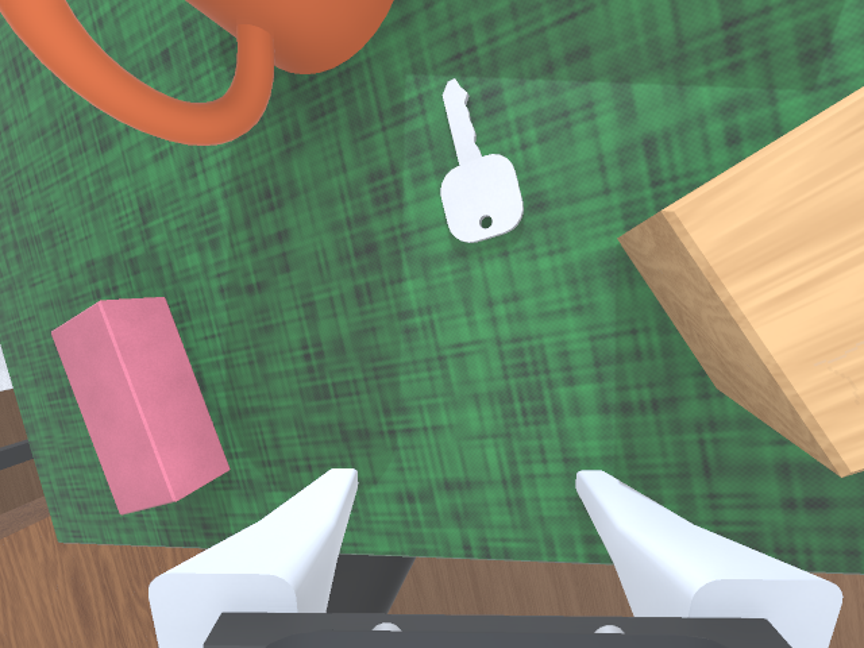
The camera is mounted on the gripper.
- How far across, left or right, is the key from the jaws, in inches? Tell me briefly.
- Looks like 0.1 inches to the right.
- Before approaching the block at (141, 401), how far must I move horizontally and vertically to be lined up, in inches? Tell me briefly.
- About 4.8 inches to the left and 0.4 inches up.
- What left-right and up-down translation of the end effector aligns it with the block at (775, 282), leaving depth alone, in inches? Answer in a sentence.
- Move 1.6 inches to the right and 2.5 inches up to align with the block at (775, 282).
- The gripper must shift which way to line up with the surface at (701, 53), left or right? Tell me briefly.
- Easy: right.
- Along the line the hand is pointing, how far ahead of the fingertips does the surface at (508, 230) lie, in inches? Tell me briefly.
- Around 0.6 inches forward.
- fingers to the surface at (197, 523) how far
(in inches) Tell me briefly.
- Close to 5.8 inches.
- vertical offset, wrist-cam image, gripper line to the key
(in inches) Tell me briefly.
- Roughly 3.4 inches up.
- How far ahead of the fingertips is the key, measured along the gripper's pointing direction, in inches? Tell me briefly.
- About 0.7 inches, forward only.
